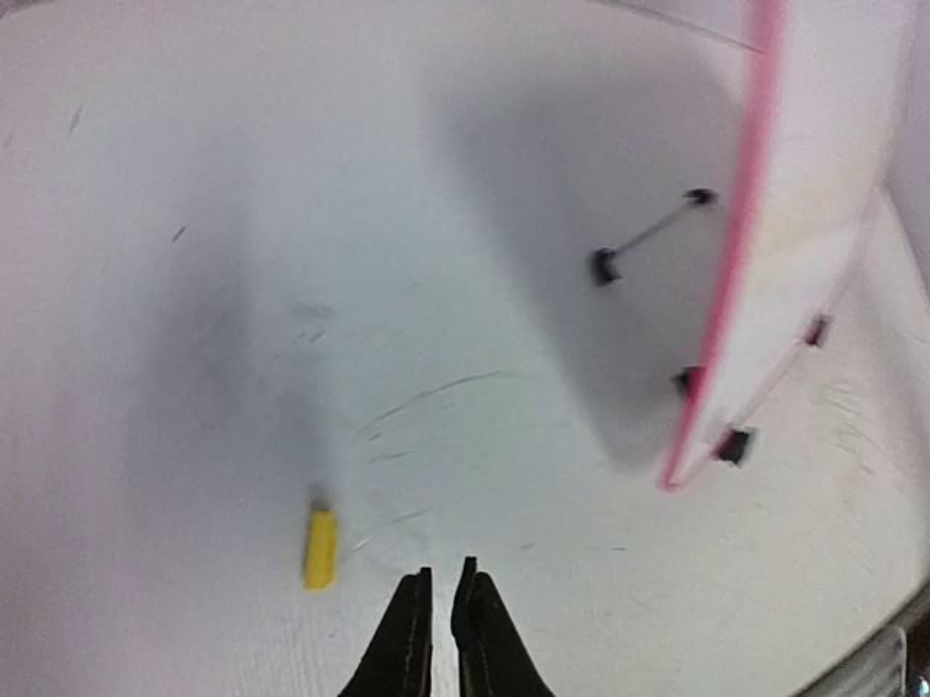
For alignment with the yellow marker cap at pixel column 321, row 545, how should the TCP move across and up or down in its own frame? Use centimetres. 6.7cm to the left / 10.6cm down
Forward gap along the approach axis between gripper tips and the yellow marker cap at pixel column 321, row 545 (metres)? 0.101m
